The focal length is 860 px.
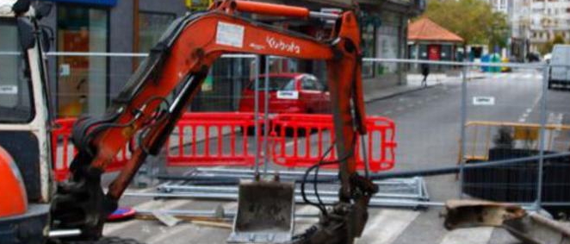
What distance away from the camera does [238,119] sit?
11563 mm

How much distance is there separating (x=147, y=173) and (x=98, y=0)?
7186 mm

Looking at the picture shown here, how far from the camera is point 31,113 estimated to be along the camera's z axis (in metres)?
6.13

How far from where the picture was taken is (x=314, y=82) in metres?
14.5

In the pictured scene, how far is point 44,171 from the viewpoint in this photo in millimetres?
6164

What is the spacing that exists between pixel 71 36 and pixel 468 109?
31.9 feet

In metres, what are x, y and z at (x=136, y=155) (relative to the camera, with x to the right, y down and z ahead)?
(-1.16, 0.26, 6.95)

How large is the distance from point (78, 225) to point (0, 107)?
1.04m

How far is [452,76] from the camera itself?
10.5 metres

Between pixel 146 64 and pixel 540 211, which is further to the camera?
pixel 540 211

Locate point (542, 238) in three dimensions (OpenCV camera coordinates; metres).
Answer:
(2.57, 1.16, 8.49)

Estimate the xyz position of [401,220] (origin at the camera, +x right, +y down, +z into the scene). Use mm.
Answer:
(1358, 1143, 10022)

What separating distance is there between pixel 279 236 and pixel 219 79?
3489mm

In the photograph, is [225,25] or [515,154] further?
[515,154]

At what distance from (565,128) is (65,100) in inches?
266

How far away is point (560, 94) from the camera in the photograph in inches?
624

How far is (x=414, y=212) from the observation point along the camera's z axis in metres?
10.4

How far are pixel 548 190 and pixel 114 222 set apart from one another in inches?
201

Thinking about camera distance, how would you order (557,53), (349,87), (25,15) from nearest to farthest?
(25,15), (349,87), (557,53)

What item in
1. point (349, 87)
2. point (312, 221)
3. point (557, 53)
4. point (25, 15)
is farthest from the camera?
point (557, 53)

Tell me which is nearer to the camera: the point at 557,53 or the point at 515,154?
the point at 515,154

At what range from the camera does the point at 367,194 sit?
8.36 metres

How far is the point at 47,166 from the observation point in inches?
245
